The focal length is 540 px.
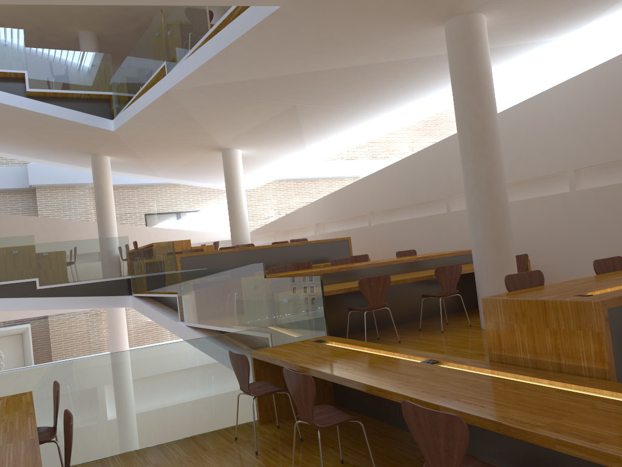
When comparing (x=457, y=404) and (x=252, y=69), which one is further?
(x=252, y=69)

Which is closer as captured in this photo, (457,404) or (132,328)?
(457,404)

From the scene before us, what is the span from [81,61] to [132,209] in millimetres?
5477

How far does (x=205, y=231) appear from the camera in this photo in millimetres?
15733

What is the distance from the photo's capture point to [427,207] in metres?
9.34

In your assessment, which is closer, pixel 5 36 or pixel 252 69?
pixel 252 69

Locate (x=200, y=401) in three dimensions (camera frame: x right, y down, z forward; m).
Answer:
(-0.90, 1.37, 4.40)

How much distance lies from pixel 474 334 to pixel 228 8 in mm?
9582

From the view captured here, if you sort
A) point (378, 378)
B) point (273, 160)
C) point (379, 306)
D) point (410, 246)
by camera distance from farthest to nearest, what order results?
point (273, 160) → point (410, 246) → point (379, 306) → point (378, 378)

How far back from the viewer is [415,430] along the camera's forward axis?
2.27 metres

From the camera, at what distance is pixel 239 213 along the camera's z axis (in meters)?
11.8

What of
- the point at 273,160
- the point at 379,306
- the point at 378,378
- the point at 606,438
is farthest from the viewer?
the point at 273,160

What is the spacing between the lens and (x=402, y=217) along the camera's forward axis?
996 cm

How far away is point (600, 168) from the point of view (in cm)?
656

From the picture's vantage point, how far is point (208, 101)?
832 cm

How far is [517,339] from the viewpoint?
120 inches

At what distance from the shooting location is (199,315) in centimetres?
751

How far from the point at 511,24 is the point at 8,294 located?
29.8 ft

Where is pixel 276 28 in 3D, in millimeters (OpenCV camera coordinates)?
(-358, -2131, 5615)

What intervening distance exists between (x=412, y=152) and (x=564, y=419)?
7658 mm

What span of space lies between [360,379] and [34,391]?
2454mm

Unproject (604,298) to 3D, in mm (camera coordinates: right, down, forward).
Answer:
(1445, 318, 2650)

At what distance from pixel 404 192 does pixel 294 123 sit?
2.34 meters
